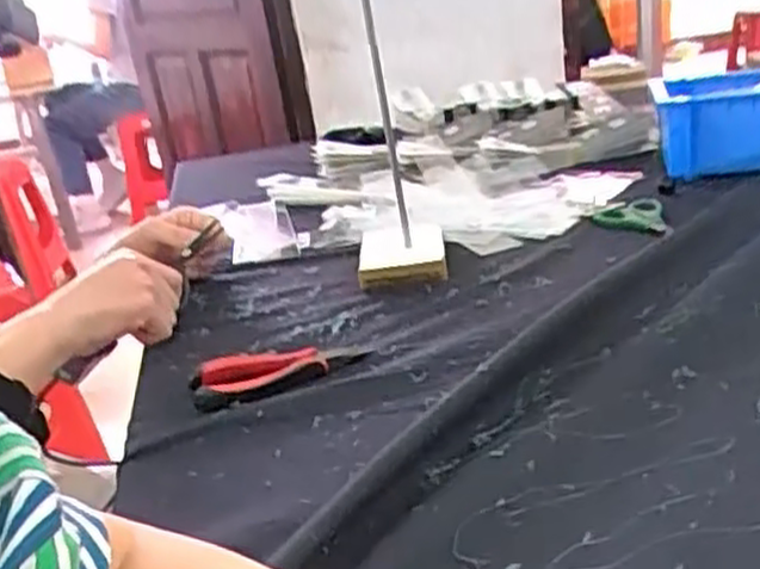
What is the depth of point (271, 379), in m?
0.577
